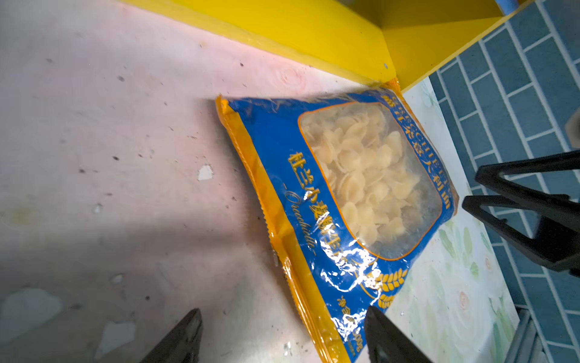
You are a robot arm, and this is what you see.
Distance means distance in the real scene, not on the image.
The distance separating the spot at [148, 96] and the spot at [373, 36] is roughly 0.35 meters.
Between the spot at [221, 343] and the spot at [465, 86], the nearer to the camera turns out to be the spot at [221, 343].
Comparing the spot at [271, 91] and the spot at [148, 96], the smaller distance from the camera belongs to the spot at [148, 96].
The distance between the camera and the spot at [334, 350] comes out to 0.13 meters.
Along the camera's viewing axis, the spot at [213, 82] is 0.16 meters out.
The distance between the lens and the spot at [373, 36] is 0.33 meters.
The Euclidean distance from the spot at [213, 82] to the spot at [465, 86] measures 0.60 meters.
